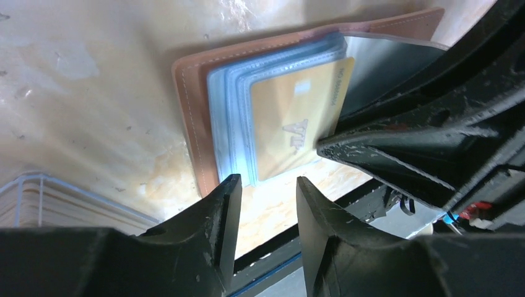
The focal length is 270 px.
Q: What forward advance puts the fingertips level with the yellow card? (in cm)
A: 3 centimeters.
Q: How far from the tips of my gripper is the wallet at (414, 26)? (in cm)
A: 13 centimeters.
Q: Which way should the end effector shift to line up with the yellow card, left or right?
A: Right.
